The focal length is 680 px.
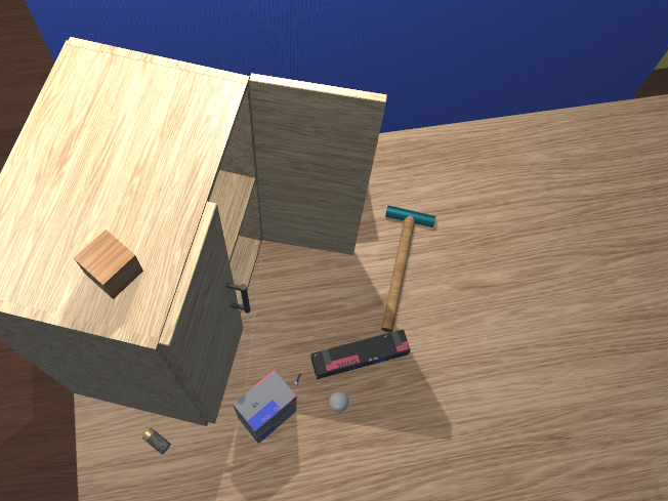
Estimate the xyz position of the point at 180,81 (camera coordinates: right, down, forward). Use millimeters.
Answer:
(-223, -246, 991)

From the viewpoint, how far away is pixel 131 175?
92.5cm

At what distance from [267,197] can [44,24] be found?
71.6 cm

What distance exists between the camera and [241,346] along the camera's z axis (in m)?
1.418

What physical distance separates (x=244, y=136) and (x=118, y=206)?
293 mm

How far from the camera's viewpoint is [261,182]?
4.186 ft

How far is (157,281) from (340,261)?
2.248 feet

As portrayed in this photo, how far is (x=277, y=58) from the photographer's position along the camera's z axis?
182.4 centimetres

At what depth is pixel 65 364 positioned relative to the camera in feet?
3.524

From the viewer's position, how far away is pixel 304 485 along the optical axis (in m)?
1.316

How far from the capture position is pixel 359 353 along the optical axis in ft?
4.550

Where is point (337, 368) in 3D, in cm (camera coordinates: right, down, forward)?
(0.7, 23.6, 137.2)

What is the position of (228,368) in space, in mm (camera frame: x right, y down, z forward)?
(-209, 235, 1361)

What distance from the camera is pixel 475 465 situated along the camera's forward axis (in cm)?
135.0

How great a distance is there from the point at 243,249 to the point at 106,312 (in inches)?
25.82

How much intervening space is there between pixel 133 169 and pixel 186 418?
0.580 meters

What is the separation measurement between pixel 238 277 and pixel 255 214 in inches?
6.21

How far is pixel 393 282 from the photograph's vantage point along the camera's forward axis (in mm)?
1471
